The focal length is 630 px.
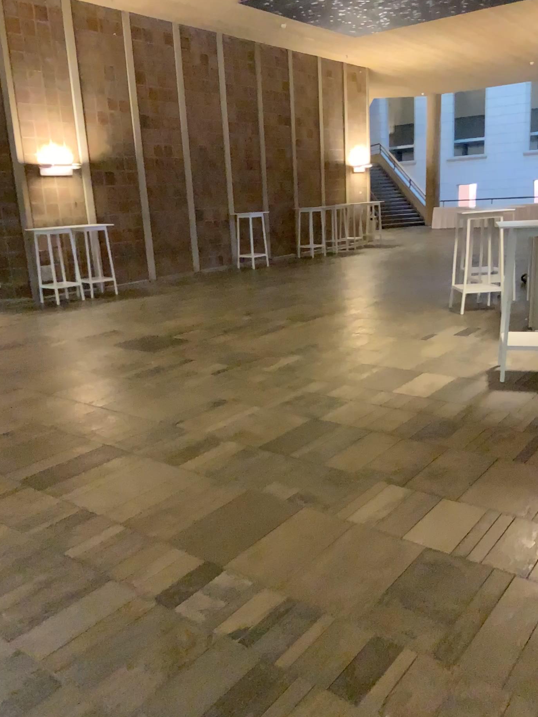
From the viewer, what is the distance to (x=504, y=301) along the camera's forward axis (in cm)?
469

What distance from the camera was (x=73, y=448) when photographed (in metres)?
3.98

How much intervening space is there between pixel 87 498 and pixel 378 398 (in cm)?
223

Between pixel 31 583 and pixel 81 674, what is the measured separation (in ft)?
2.09

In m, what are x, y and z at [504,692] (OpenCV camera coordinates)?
(0.71, 1.01, 1.90)

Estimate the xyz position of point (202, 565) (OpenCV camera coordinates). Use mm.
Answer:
(-280, 869, 2633)

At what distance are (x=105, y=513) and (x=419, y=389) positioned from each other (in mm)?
2577

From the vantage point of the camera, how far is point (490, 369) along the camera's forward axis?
4972mm

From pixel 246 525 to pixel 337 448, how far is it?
3.27 ft

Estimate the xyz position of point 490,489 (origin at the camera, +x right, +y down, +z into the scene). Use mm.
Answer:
(1104, 656, 3131)

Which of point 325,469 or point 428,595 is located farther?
point 325,469

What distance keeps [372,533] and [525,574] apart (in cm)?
65

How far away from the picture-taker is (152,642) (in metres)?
2.19

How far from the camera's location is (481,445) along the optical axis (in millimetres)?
3681

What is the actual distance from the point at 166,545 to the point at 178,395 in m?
2.14

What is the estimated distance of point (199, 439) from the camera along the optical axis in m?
4.00

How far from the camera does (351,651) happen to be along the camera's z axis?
2101 millimetres

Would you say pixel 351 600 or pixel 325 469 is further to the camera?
pixel 325 469

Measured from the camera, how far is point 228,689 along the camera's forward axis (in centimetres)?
197

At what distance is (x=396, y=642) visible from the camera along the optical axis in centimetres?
213
